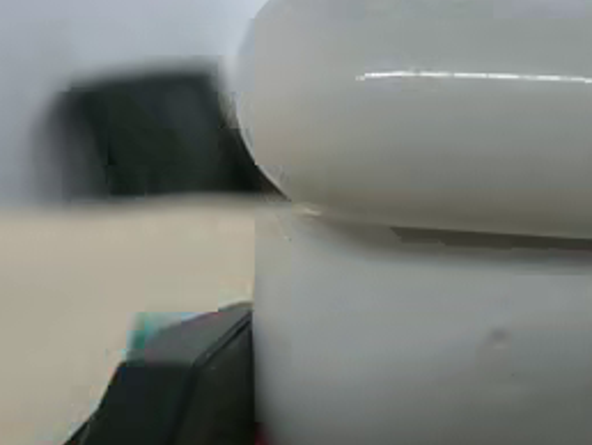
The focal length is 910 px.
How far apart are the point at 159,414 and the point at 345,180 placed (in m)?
0.025

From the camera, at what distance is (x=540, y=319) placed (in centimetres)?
8.0

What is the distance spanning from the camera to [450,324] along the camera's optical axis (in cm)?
8.2

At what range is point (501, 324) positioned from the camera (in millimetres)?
81

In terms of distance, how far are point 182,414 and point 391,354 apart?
2.1cm

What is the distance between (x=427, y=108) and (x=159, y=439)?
3.5 centimetres

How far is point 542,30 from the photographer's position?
78 millimetres

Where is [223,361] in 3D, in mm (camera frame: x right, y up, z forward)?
(-6, -13, 83)

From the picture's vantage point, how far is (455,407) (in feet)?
0.272

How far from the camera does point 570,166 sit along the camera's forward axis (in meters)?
0.075

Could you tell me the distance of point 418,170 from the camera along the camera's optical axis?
78mm

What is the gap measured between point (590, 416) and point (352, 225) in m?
0.028

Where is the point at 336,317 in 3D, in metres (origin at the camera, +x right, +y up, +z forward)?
(0.004, -0.009, 0.085)

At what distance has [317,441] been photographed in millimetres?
86

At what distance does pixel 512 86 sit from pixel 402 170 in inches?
0.47

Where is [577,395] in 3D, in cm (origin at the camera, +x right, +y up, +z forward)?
(2.6, -1.6, 8.0)

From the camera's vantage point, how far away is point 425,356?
0.272 feet

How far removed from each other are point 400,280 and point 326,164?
1.3 cm
